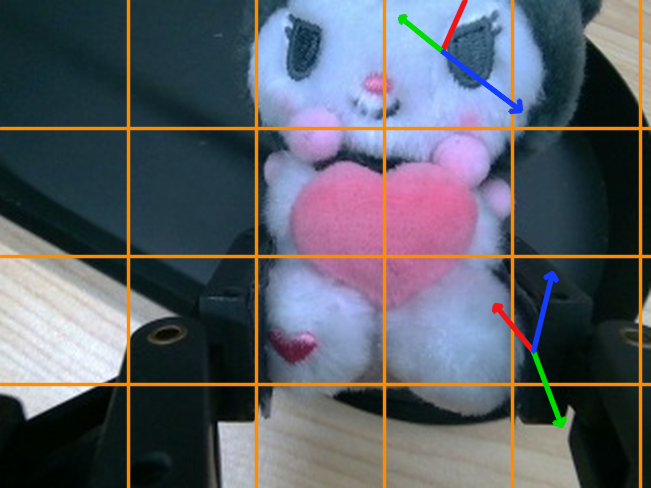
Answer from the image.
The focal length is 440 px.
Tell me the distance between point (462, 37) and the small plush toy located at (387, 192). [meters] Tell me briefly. Roughly 0.027 meters in a straight line.
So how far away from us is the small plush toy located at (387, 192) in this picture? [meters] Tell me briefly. It's 0.067 meters away.
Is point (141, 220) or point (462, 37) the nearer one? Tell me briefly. Point (462, 37) is closer to the camera.
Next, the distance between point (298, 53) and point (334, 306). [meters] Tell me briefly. Around 0.042 meters.
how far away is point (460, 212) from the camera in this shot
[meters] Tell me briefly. That's 0.068 meters.
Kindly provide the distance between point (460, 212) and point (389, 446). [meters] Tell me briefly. About 0.119 meters apart.
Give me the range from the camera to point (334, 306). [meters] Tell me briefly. 0.069 meters from the camera.
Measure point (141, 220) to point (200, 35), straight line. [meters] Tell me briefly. The distance is about 0.080 meters.
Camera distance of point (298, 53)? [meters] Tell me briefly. Around 0.074 meters.
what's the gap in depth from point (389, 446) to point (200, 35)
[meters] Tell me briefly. Around 0.025 meters deeper.
